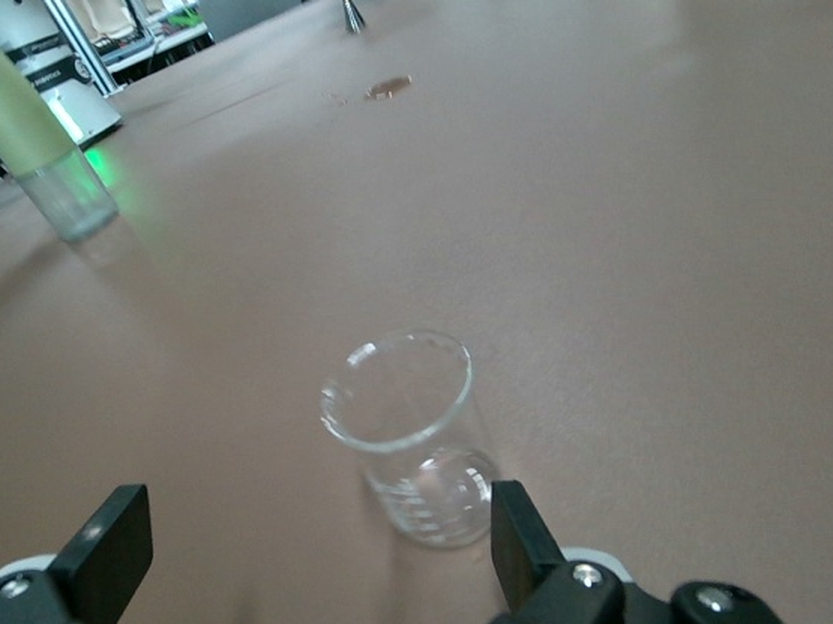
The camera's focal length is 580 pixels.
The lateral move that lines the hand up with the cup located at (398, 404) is 0.03 m to the right.
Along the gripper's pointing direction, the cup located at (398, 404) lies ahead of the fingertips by 0.09 m.
